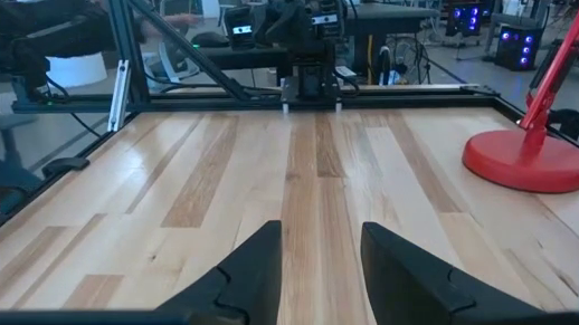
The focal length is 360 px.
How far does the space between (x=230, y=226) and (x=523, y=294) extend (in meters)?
0.28

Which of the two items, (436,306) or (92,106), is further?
(92,106)

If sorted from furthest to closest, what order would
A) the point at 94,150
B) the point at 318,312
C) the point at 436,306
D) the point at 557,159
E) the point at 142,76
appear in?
the point at 142,76 > the point at 94,150 > the point at 557,159 > the point at 318,312 > the point at 436,306

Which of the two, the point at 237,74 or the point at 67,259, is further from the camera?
the point at 237,74

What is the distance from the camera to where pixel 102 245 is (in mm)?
370

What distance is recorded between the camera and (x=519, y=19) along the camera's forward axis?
4137mm

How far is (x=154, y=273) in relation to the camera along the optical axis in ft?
1.09

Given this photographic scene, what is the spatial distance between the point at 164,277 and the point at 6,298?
0.14 meters

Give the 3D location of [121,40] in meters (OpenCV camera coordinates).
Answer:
(-0.319, -0.231, 0.686)

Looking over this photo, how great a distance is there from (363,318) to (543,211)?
0.864 feet

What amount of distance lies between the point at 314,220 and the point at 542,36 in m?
4.88

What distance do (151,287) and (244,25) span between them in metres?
0.43

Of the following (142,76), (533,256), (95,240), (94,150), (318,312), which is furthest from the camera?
(142,76)

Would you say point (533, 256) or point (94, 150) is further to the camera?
point (94, 150)

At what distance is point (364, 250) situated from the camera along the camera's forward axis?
0.328 feet

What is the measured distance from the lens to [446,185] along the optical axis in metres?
0.46

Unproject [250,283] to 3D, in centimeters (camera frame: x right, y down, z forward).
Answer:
(-0.7, 2.3, 6.7)

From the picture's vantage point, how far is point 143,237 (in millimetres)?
380

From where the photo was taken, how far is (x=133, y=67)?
2.338 ft

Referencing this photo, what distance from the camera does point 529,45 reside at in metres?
3.95

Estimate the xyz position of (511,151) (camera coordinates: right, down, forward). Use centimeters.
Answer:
(29.3, -1.5, 47.6)

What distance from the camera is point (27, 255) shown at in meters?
0.36

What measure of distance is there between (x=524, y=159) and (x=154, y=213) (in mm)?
462
